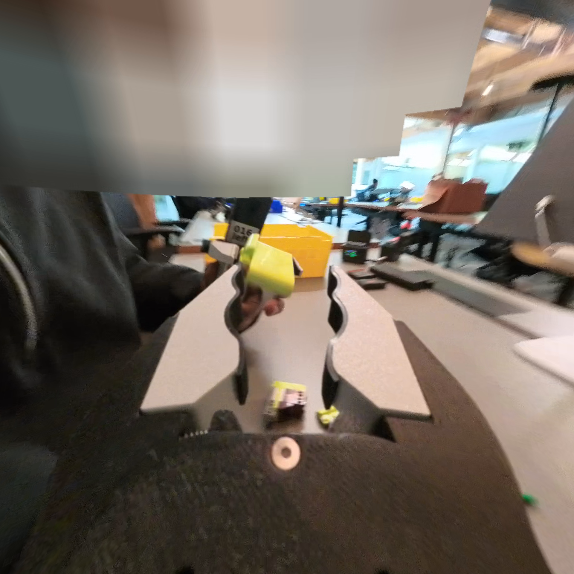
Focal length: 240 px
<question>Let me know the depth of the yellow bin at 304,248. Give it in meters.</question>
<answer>Maybe 0.55 meters.</answer>
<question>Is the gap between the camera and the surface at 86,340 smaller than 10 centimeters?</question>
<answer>No</answer>
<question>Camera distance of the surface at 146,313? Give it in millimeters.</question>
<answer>Depth: 365 millimeters.</answer>
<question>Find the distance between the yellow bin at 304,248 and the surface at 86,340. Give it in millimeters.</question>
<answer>They're about 421 millimeters apart.</answer>
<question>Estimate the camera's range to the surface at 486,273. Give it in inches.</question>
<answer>Looks like 102 inches.</answer>
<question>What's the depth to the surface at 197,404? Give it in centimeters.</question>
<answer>I'd say 6 centimeters.</answer>
